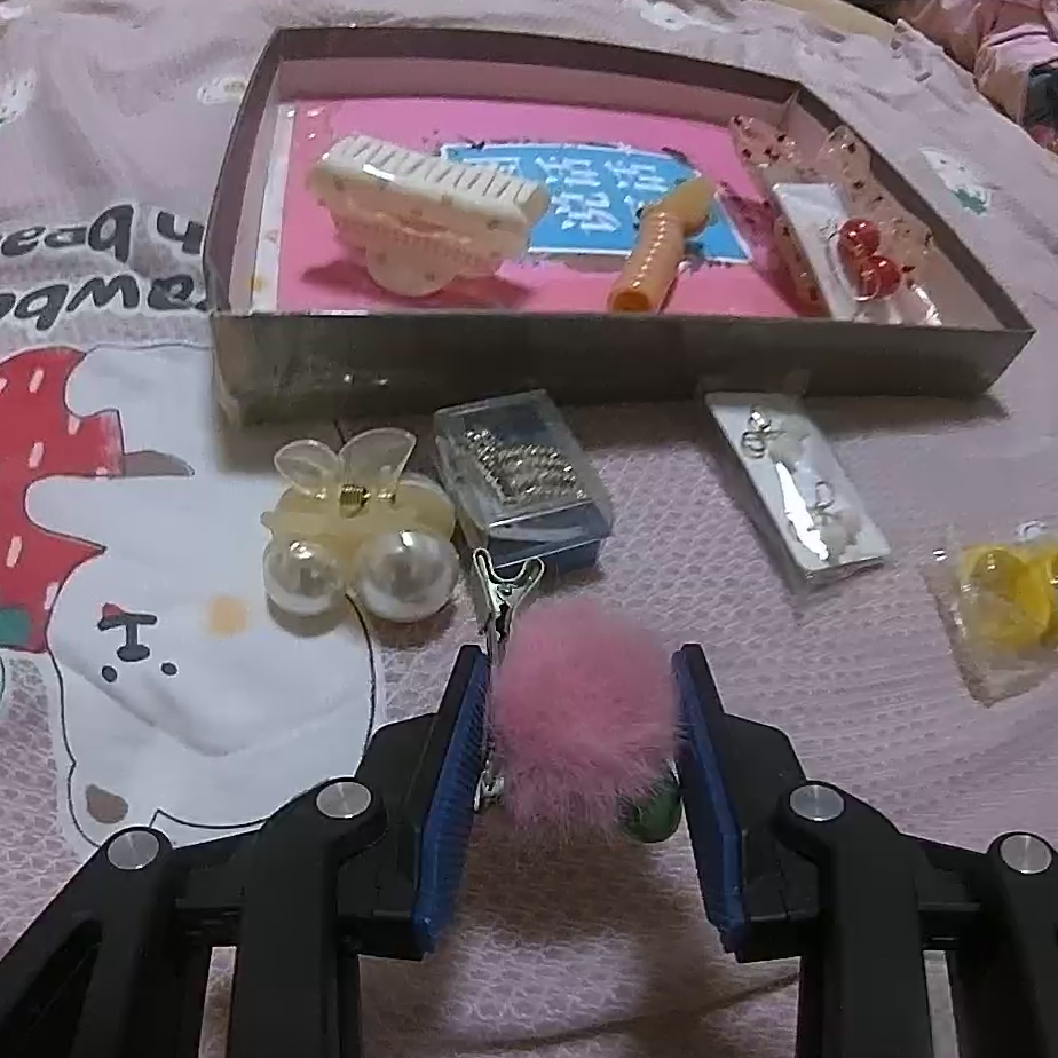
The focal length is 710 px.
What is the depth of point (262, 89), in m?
0.240
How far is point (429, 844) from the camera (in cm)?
7.3
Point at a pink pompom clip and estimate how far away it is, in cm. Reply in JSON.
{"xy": [586, 702], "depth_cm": 9.4}
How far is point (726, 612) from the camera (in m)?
0.175
